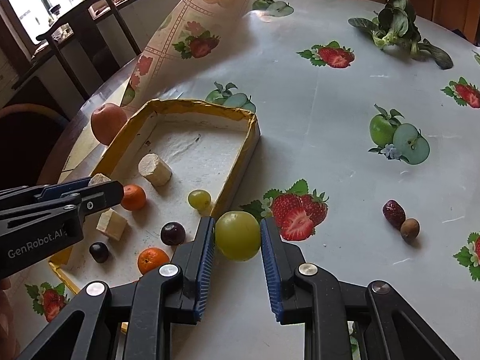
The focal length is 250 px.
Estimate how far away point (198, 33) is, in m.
0.452
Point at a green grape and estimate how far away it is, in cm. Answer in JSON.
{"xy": [237, 232], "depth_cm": 11.5}
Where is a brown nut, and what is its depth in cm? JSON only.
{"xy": [409, 230], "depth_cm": 19.0}
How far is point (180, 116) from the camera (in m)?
0.370
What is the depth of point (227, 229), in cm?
11.7
